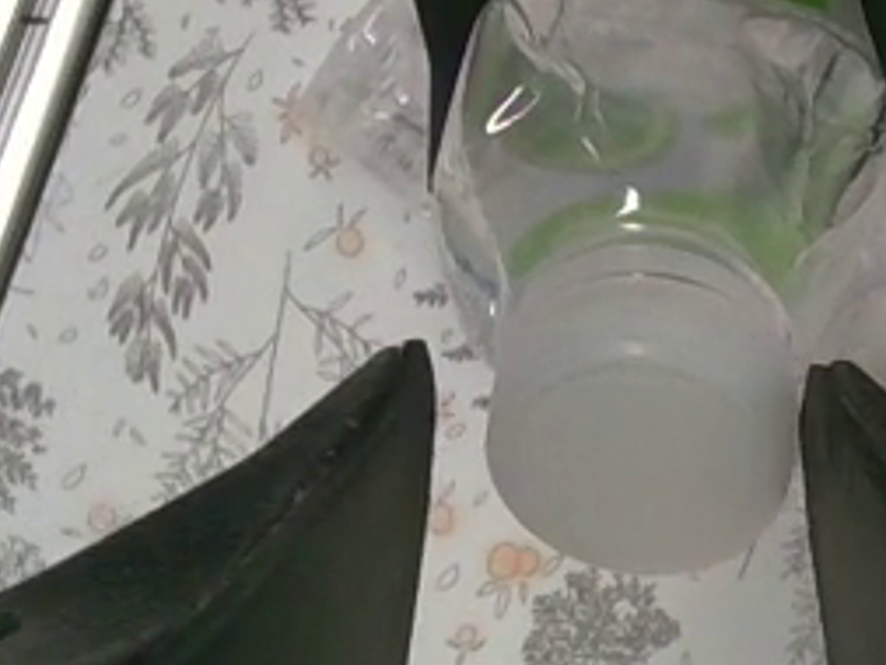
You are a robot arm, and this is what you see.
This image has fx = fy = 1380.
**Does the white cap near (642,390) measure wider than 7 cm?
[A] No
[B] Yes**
A

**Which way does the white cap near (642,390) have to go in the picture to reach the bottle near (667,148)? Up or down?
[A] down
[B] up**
B

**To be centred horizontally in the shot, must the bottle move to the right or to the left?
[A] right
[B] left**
B

